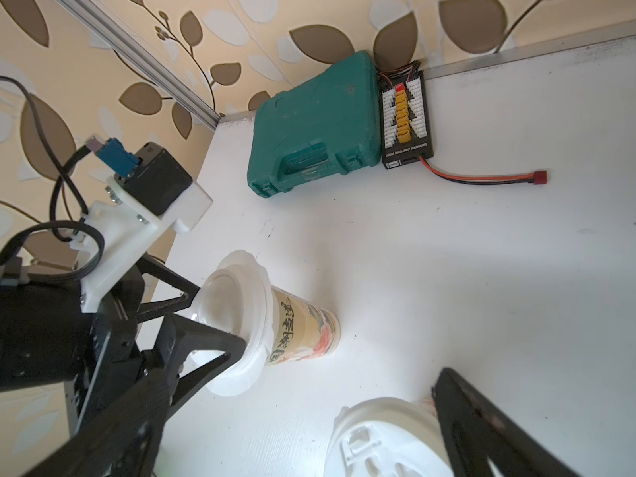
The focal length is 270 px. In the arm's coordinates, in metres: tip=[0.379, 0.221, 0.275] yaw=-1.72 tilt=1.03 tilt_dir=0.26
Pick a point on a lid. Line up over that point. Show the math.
Lid: at (387, 434)
Going straight down, the gripper lands at: (428, 376)
Gap right in the picture ≈ 0.004 m
Gap up in the picture ≈ -0.026 m
Picture right, in the arm's axes = (cos(yaw), sin(yaw)) = (cos(-1.72), sin(-1.72)) = (-0.149, -0.989)
Picture up, in the arm's axes = (-sin(yaw), cos(yaw)) = (0.989, -0.149)
Move = gap right · picture right + gap up · picture up = 0.004 · (-0.149, -0.989) + (-0.026) · (0.989, -0.149) = (-0.026, 0.000) m
Target = tip + move = (0.379, 0.221) + (-0.026, 0.000) = (0.353, 0.221) m
Length of the move = √((-0.026)² + 0.000²) = 0.026 m
Lined up before moving (within 0.02 m)? 0.026 ≥ 0.02, so no
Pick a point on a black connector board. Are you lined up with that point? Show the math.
Black connector board: at (400, 153)
Going straight down, the gripper lands at: (428, 376)
Gap right in the picture ≈ 0.016 m (measured in the arm's xy plane; from this camera angle, the point appears left of the landing spot)
Gap up in the picture ≈ 0.270 m
Picture right, in the arm's axes = (cos(yaw), sin(yaw)) = (cos(-1.72), sin(-1.72)) = (-0.149, -0.989)
Picture up, in the arm's axes = (-sin(yaw), cos(yaw)) = (0.989, -0.149)
Move = gap right · picture right + gap up · picture up = 0.016 · (-0.149, -0.989) + 0.270 · (0.989, -0.149) = (0.265, -0.056) m
Target = tip + move = (0.379, 0.221) + (0.265, -0.056) = (0.644, 0.165) m
Length of the move = √(0.265² + (-0.056)²) = 0.271 m
Lined up (within 0.02 m)? 0.271 ≥ 0.02, so no
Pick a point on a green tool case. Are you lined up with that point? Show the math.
Green tool case: at (318, 125)
Going straight down, the gripper lands at: (428, 376)
Gap right in the picture ≈ -0.094 m
Gap up in the picture ≈ 0.347 m
Picture right, in the arm's axes = (cos(yaw), sin(yaw)) = (cos(-1.72), sin(-1.72)) = (-0.149, -0.989)
Picture up, in the arm's axes = (-sin(yaw), cos(yaw)) = (0.989, -0.149)
Move = gap right · picture right + gap up · picture up = -0.094 · (-0.149, -0.989) + 0.347 · (0.989, -0.149) = (0.357, 0.041) m
Target = tip + move = (0.379, 0.221) + (0.357, 0.041) = (0.736, 0.262) m
Length of the move = √(0.357² + 0.041²) = 0.359 m
Lined up (within 0.02 m)? 0.359 ≥ 0.02, so no
